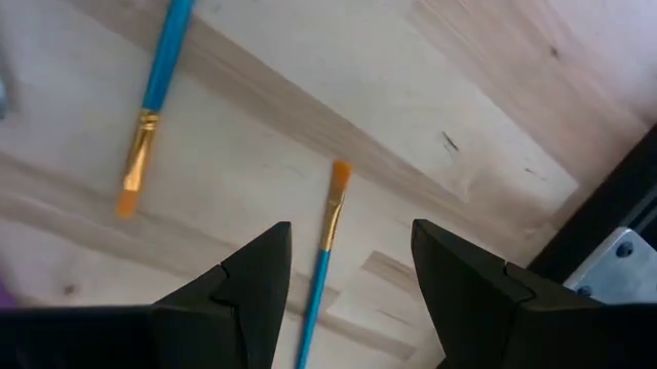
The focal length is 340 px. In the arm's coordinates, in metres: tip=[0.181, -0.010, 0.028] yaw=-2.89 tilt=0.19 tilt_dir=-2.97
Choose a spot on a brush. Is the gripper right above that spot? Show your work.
Brush: pixel (343, 168)
Spot straight below the gripper: (333, 189)
Gap right in the image ≈ 0.004 m
Gap up in the image ≈ 0.009 m
Image right, in the arm's axes = (cos(yaw), sin(yaw)) = (cos(-2.89), sin(-2.89)) = (-0.969, -0.249)
Image up, in the arm's axes = (-sin(yaw), cos(yaw)) = (0.249, -0.969)
Move = gap right × image right + gap up × image up = 0.004 × (-0.969, -0.249) + 0.009 × (0.249, -0.969) = (-0.002, -0.010) m
New position = tip + move = (0.181, -0.010) + (-0.002, -0.010) = (0.179, -0.020) m
Distance to move = √((-0.002)² + (-0.010)²) = 0.010 m
Lined up (within 0.02 m)? 0.010 < 0.02, so yes
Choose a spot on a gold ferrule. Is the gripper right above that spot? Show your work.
Gold ferrule: pixel (149, 118)
Spot straight below the gripper: (333, 189)
Gap right in the image ≈ -0.069 m
Gap up in the image ≈ 0.034 m
Image right, in the arm's axes = (cos(yaw), sin(yaw)) = (cos(-2.89), sin(-2.89)) = (-0.969, -0.249)
Image up, in the arm's axes = (-sin(yaw), cos(yaw)) = (0.249, -0.969)
Move = gap right × image right + gap up × image up = -0.069 × (-0.969, -0.249) + 0.034 × (0.249, -0.969) = (0.075, -0.016) m
New position = tip + move = (0.181, -0.010) + (0.075, -0.016) = (0.256, -0.026) m
Distance to move = √(0.075² + (-0.016)²) = 0.077 m
Lined up (within 0.02 m)? 0.077 ≥ 0.02, so no
